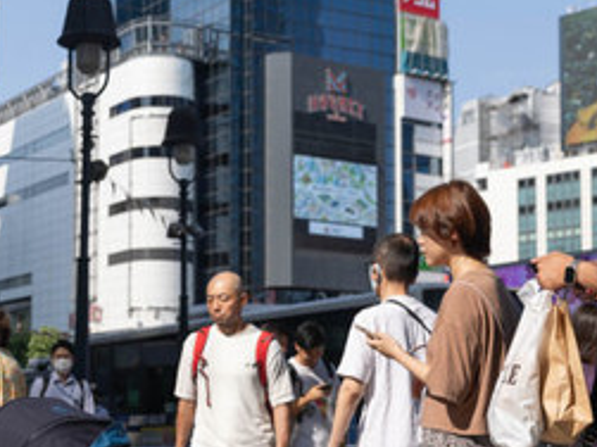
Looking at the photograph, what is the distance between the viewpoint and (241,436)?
6.82 metres

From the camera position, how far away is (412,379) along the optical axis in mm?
6538

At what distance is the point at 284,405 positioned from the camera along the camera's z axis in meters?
6.87

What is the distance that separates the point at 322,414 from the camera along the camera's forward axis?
10892 millimetres

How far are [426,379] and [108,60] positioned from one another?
1190cm

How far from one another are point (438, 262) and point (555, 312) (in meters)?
1.05

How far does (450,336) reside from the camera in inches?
196

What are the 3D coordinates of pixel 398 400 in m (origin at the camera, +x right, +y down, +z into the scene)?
(0.48, 0.87, 6.52)

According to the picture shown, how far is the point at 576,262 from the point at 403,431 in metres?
2.47

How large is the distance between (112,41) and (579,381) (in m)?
12.5

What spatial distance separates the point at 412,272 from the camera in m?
6.45

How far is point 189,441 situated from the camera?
7.17 m

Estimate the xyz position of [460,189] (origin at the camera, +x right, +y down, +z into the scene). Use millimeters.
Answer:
(620, -128, 5346)

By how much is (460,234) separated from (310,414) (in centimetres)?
566

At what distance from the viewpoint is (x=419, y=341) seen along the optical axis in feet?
21.5

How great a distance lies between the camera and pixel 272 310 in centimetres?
2691

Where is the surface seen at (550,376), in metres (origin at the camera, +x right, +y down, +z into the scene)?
(0.79, 0.49, 4.31)

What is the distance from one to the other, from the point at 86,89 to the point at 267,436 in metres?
9.65
